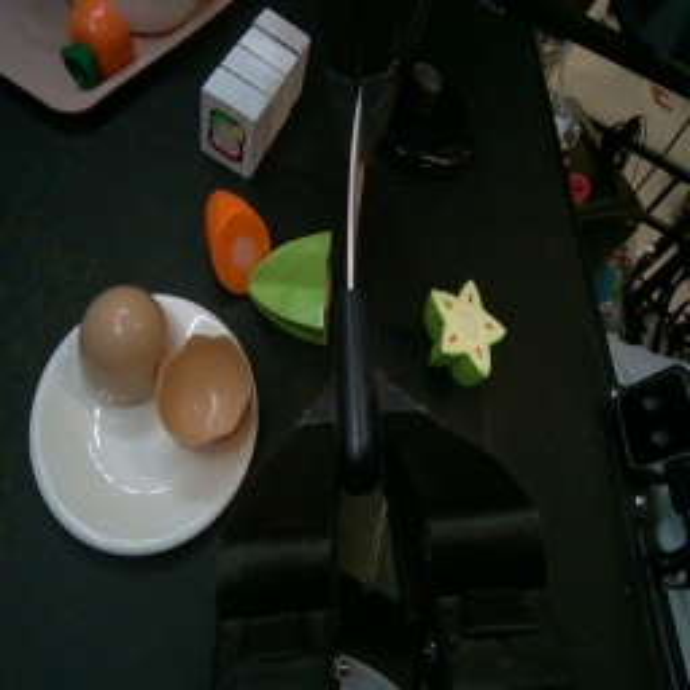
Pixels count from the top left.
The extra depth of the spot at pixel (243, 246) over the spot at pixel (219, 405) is 0.048 m.
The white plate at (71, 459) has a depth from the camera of 0.186 m.
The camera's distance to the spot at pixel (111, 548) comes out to 0.178 m.
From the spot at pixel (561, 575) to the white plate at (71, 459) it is 0.259 m.
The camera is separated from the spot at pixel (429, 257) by 0.295 m.
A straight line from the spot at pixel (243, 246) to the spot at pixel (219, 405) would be 0.079 m long.
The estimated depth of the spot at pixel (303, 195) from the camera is 0.283 m.
